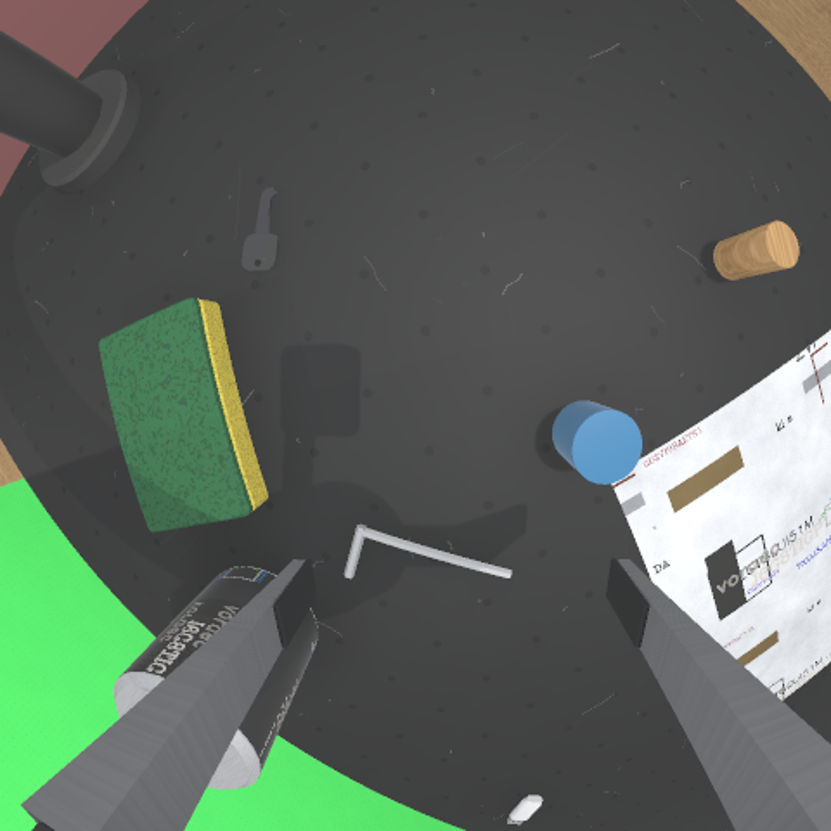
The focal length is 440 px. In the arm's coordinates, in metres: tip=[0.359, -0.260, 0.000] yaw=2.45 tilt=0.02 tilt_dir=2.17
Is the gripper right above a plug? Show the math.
Plug: at (525, 809)
Going straight down, the gripper lands at: (457, 501)
Offset right in the image ≈ 0.053 m
Offset up in the image ≈ -0.279 m
Image right, in the arm's axes = (cos(yaw), sin(yaw)) = (cos(2.45), sin(2.45)) = (-0.770, 0.638)
Image up, in the arm's axes = (-sin(yaw), cos(yaw)) = (-0.638, -0.770)
Move = offset right × image right + offset up × image up = 0.053 × (-0.770, 0.638) + (-0.279) × (-0.638, -0.770) = (0.137, 0.249) m
New position = tip + move = (0.359, -0.260) + (0.137, 0.249) = (0.496, -0.011) m
Length of the move = √(0.137² + 0.249²) = 0.284 m
Lined up (within 0.02 m)? 0.284 ≥ 0.02, so no
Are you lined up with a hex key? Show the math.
Hex key: at (418, 549)
Going straight down, the gripper lands at: (457, 501)
Offset right in the image ≈ -0.021 m
Offset up in the image ≈ -0.025 m
Image right, in the arm's axes = (cos(yaw), sin(yaw)) = (cos(2.45), sin(2.45)) = (-0.770, 0.638)
Image up, in the arm's axes = (-sin(yaw), cos(yaw)) = (-0.638, -0.770)
Move = offset right × image right + offset up × image up = -0.021 × (-0.770, 0.638) + (-0.025) × (-0.638, -0.770) = (0.032, 0.006) m
New position = tip + move = (0.359, -0.260) + (0.032, 0.006) = (0.391, -0.254) m
Length of the move = √(0.032² + 0.006²) = 0.033 m
Lined up (within 0.02 m)? 0.033 ≥ 0.02, so no
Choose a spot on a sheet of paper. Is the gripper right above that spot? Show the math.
Sheet of paper: at (771, 516)
Going straight down, the gripper lands at: (457, 501)
Offset right in the image ≈ 0.201 m
Offset up in the image ≈ -0.023 m
Image right, in the arm's axes = (cos(yaw), sin(yaw)) = (cos(2.45), sin(2.45)) = (-0.770, 0.638)
Image up, in the arm's axes = (-sin(yaw), cos(yaw)) = (-0.638, -0.770)
Move = offset right × image right + offset up × image up = 0.201 × (-0.770, 0.638) + (-0.023) × (-0.638, -0.770) = (-0.140, 0.146) m
New position = tip + move = (0.359, -0.260) + (-0.140, 0.146) = (0.219, -0.114) m
Length of the move = √((-0.140)² + 0.146²) = 0.202 m
Lined up (within 0.02 m)? 0.202 ≥ 0.02, so no
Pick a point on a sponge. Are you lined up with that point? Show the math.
Sponge: at (182, 418)
Going straight down, the gripper lands at: (457, 501)
Offset right in the image ≈ -0.134 m
Offset up in the image ≈ 0.047 m
Image right, in the arm's axes = (cos(yaw), sin(yaw)) = (cos(2.45), sin(2.45)) = (-0.770, 0.638)
Image up, in the arm's axes = (-sin(yaw), cos(yaw)) = (-0.638, -0.770)
Move = offset right × image right + offset up × image up = -0.134 × (-0.770, 0.638) + 0.047 × (-0.638, -0.770) = (0.073, -0.122) m
New position = tip + move = (0.359, -0.260) + (0.073, -0.122) = (0.432, -0.382) m
Length of the move = √(0.073² + (-0.122)²) = 0.142 m
Lined up (within 0.02 m)? 0.142 ≥ 0.02, so no
